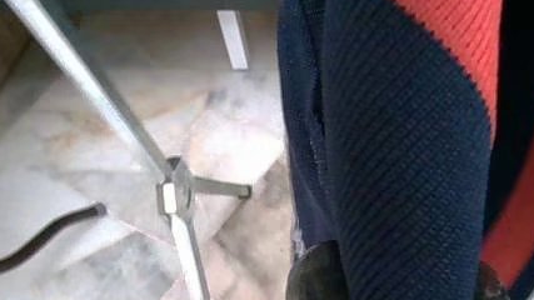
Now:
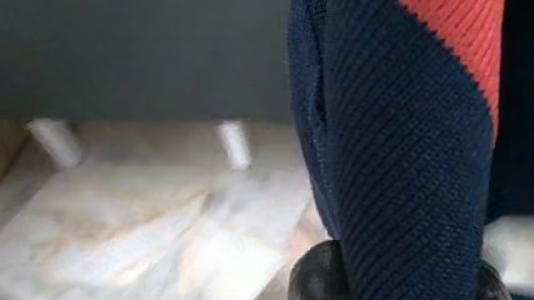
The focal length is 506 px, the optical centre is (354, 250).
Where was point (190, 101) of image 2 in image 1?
out of view
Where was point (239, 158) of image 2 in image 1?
[238, 58]
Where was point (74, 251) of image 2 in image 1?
[86, 144]
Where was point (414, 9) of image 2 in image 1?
moved
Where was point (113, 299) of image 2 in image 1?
[129, 181]
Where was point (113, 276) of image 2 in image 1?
[126, 163]
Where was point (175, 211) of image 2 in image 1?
[180, 108]
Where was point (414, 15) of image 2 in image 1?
moved
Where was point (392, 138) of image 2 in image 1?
on the gripper
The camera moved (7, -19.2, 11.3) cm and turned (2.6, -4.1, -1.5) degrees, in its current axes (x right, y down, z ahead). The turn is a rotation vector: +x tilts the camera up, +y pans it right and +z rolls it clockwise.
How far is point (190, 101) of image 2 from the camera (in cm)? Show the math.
Same point in image 1: out of view, so can't triangulate
Estimated depth ≈ 83.5 cm
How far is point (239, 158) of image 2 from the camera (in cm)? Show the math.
Same point in image 1: (238, 58)
Lens distortion: small
With the camera's turn undone = (238, 58) rotated by (-2.6, 4.1, 1.5) degrees = (282, 84)
Shift in y = 84 - 158 = -74 px
Pixels from centre = 84 - 250 = -166 px
Depth = (focal length * move down - pixels from centre * move ahead) / shift = (506 * (-19.2) - (-166) * 11.3) / (-74) = (-9715.2 - (-1875.8)) / (-74) = -7839.4 / (-74) = 105.9 cm
